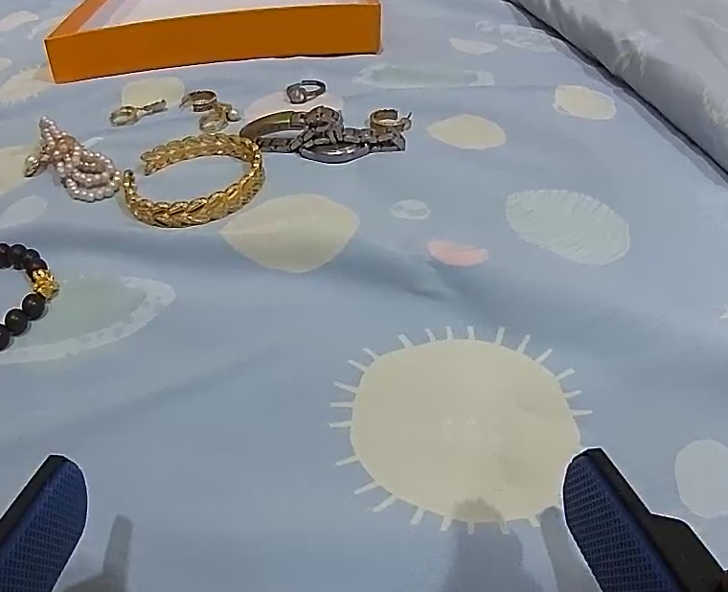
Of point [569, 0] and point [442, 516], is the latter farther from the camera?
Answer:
No.
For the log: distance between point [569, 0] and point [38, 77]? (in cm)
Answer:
I get 36 centimetres.
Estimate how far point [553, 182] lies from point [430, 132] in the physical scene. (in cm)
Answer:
About 6 centimetres apart.
